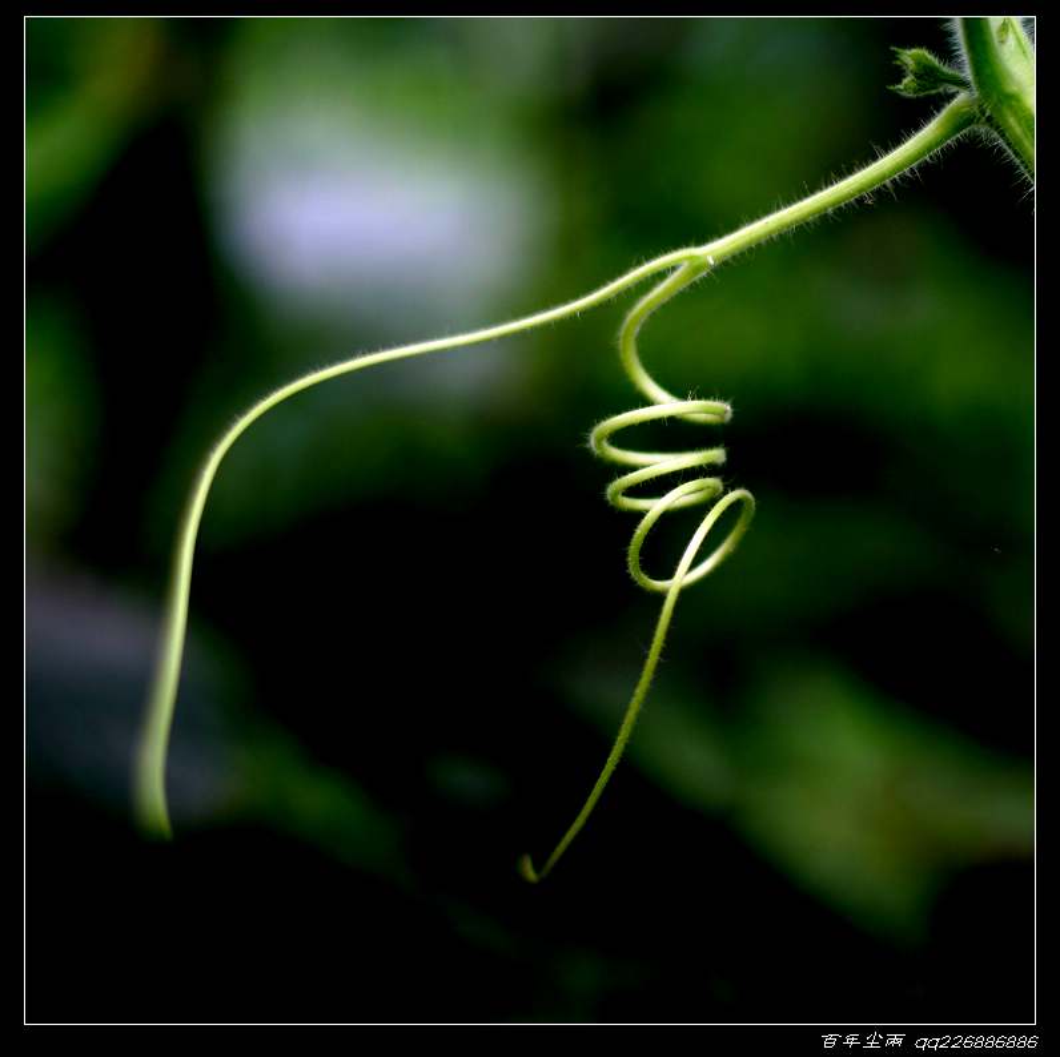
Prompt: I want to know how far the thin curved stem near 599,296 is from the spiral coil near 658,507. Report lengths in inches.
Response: 1.1 inches

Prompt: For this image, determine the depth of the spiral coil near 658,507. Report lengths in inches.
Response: 8.7 inches

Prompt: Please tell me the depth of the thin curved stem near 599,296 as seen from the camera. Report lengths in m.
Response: 0.204 meters

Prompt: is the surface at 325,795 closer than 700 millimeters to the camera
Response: yes

